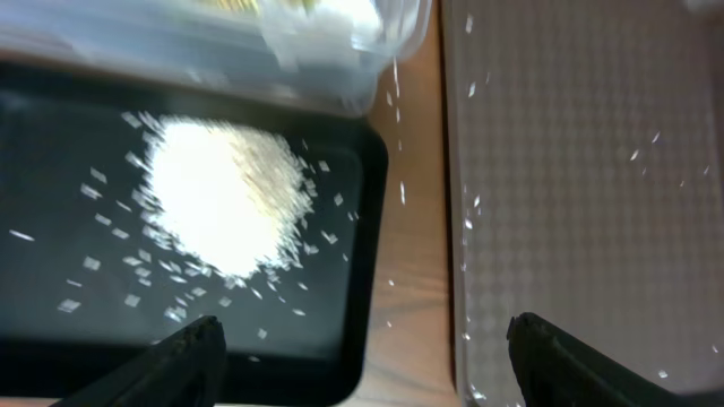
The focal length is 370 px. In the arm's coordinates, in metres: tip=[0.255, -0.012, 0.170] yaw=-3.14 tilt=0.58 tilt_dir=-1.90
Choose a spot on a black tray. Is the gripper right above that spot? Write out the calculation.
Black tray: pixel (66, 135)
Going straight down, the gripper lands at: (311, 270)
Gap right in the picture ≈ -0.169 m
Gap up in the picture ≈ 0.091 m
Picture right, in the arm's axes = (cos(yaw), sin(yaw)) = (cos(-3.14), sin(-3.14)) = (-1.000, -0.002)
Picture up, in the arm's axes = (-sin(yaw), cos(yaw)) = (0.002, -1.000)
Move = gap right × picture right + gap up × picture up = -0.169 × (-1.000, -0.002) + 0.091 × (0.002, -1.000) = (0.169, -0.091) m
New position = tip + move = (0.255, -0.012) + (0.169, -0.091) = (0.424, -0.103) m
Distance to move = √(0.169² + (-0.091)²) = 0.192 m
Lined up (within 0.02 m)? 0.192 ≥ 0.02, so no
